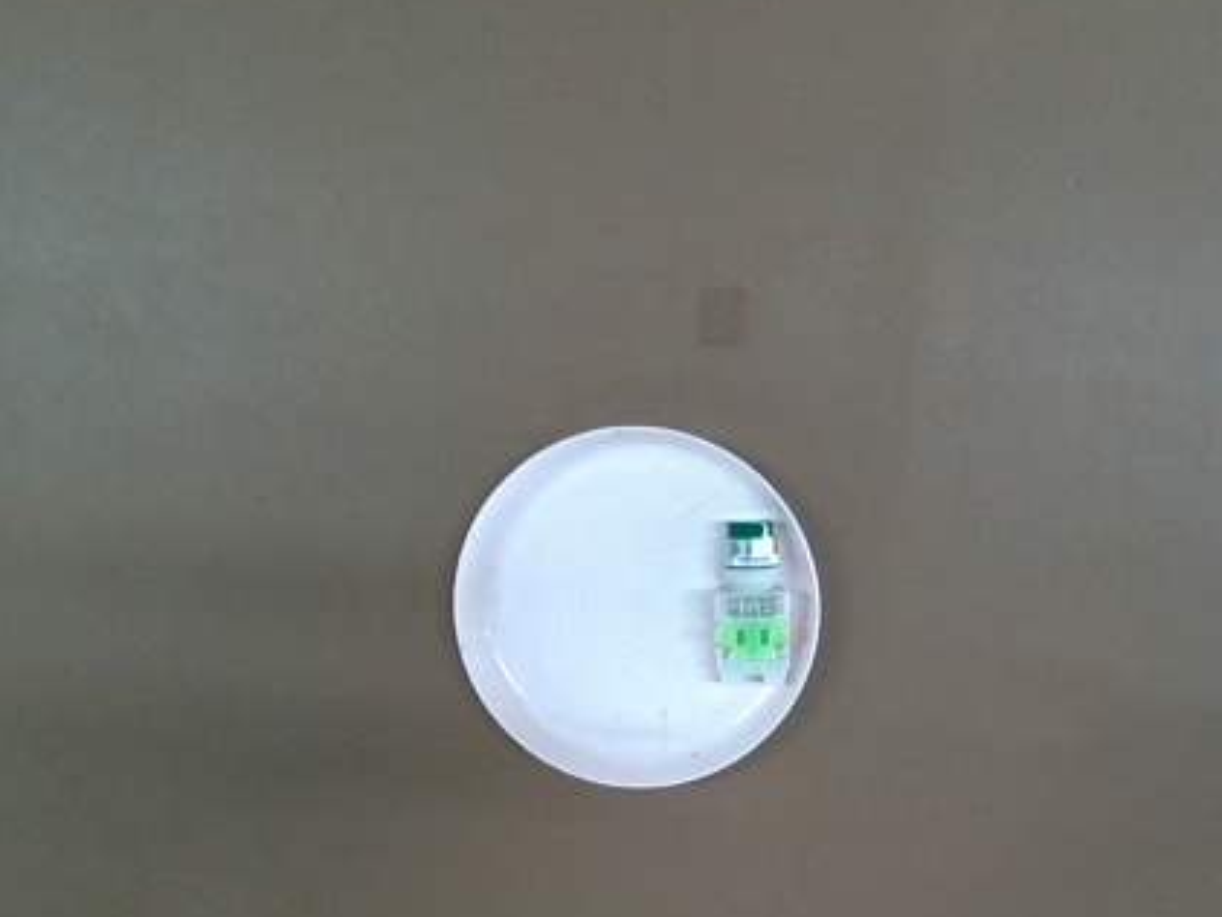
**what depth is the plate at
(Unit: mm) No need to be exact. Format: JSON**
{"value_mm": 577}

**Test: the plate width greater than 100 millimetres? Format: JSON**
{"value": true}

